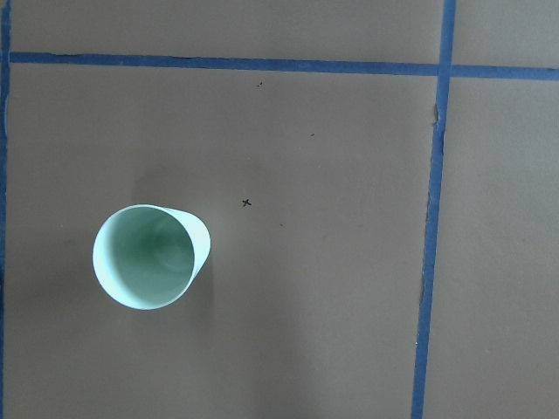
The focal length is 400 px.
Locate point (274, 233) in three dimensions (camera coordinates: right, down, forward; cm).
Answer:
(-0.5, 2.3, 36.5)

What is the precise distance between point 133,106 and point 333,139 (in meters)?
0.184

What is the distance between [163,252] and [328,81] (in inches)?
8.41

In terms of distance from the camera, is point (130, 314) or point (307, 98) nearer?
point (307, 98)

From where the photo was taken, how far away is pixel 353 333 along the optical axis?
1.198 feet

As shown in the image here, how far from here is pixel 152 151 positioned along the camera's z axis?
1.214 feet

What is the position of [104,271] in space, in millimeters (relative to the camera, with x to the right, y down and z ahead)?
(-130, 47, 299)

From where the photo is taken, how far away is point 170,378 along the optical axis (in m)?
0.381

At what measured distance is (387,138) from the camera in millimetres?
353

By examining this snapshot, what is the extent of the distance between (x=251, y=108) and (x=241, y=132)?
2.3cm

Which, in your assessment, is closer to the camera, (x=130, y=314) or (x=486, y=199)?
(x=486, y=199)

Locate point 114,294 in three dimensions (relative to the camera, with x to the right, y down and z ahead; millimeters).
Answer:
(-121, 63, 294)

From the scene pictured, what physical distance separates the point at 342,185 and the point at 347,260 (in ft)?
0.221

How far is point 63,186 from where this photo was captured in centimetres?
37.8

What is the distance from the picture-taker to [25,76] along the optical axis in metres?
0.375

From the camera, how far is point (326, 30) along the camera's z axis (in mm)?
352

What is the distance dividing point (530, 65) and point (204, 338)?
1.225 feet

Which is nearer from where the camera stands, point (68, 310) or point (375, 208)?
point (375, 208)

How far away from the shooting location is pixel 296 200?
0.362m

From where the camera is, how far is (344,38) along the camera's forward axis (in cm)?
35.1

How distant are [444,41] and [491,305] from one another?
0.232 meters
